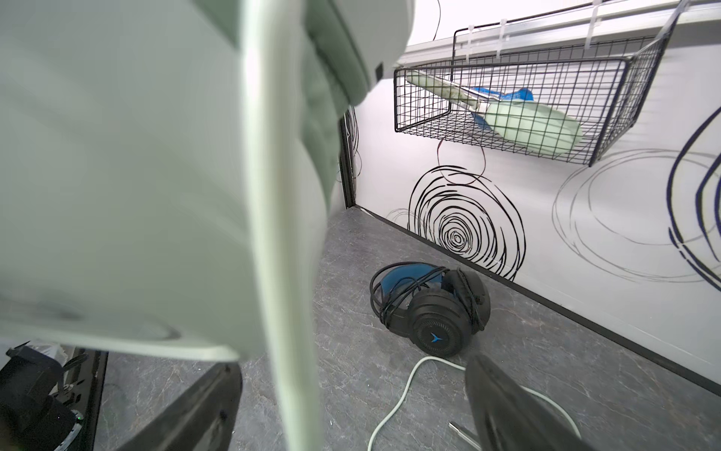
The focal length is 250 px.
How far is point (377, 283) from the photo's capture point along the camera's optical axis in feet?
1.820

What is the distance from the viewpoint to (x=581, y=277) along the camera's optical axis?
449 mm

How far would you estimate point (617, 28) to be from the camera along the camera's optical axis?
0.292m

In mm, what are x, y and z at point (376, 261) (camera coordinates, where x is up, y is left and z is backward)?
(-88, -61, -640)

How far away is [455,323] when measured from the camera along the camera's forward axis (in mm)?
369

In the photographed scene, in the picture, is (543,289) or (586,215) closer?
(586,215)

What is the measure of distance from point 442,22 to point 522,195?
1.145ft

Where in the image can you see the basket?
(507, 98)

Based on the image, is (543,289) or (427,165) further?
(427,165)

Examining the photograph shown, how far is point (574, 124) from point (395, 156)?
1.600 ft

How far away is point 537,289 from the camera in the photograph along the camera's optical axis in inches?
20.35

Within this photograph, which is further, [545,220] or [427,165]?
[427,165]

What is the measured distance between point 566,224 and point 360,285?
405mm

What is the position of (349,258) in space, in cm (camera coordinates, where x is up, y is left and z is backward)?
(-8.5, 0.7, -66.2)

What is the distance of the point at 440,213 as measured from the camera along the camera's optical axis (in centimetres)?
66.8

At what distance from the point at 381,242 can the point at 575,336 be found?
0.425 metres

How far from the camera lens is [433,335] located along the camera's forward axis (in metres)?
0.385

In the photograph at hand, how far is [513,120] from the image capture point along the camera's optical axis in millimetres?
282
